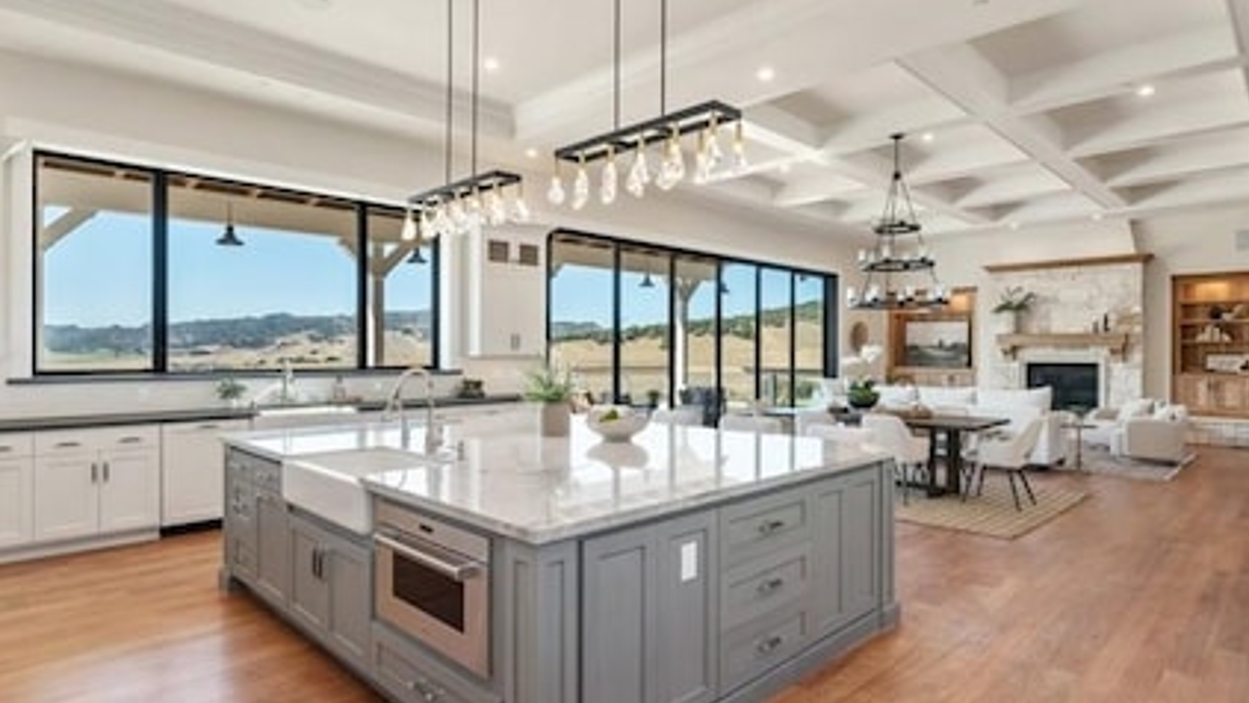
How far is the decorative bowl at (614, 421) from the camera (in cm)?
350.0
